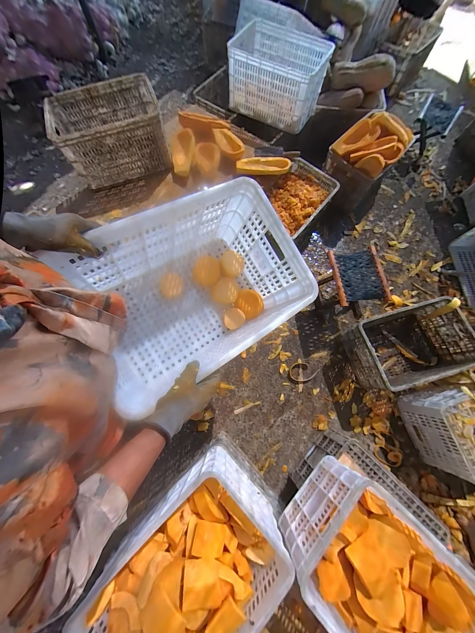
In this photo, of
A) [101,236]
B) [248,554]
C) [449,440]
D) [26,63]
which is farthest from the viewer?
[26,63]

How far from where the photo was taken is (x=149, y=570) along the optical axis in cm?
62.3

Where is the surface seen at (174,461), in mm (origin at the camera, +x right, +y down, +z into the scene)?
(-326, 754, 1148)

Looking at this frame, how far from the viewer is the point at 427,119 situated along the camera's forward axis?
1493 millimetres

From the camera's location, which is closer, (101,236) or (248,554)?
(101,236)

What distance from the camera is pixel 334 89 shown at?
1.328 metres

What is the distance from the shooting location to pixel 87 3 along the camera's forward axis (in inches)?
59.46

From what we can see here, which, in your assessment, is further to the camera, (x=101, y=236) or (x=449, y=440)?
(x=449, y=440)

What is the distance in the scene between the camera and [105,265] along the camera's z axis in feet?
1.732

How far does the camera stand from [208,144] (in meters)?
1.256

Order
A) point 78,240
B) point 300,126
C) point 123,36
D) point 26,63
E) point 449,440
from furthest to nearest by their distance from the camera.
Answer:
point 123,36
point 26,63
point 300,126
point 449,440
point 78,240

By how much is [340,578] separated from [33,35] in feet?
10.467

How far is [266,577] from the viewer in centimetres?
65.6

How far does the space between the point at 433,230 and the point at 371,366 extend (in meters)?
1.141

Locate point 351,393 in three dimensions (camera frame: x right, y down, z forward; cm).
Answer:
(64.0, 43.6, 124.3)

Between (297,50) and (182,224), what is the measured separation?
1.222 m

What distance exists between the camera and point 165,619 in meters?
0.561

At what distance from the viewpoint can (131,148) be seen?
1.101 m

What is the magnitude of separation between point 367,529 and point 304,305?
28.13 inches

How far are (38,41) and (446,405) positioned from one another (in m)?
3.218

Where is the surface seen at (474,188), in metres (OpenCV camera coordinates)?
(1.603, -0.864, 1.493)

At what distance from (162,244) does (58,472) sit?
53.3cm
